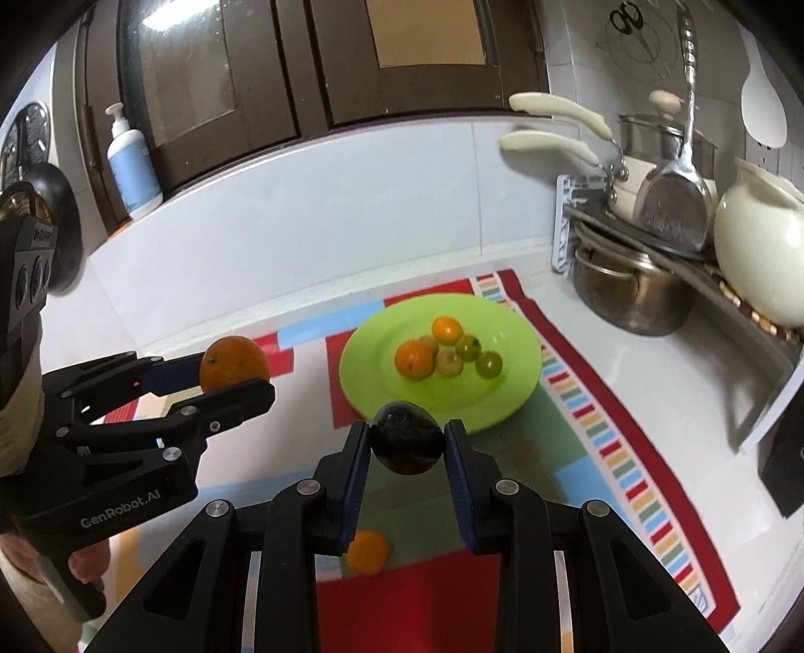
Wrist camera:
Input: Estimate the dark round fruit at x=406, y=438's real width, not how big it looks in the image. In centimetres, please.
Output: 3.0
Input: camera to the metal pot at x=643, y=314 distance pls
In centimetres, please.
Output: 30.2
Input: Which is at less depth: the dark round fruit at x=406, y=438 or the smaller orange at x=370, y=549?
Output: dark round fruit
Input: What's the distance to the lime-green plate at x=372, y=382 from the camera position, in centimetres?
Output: 32.5
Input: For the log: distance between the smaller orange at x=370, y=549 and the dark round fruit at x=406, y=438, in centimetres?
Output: 13.1
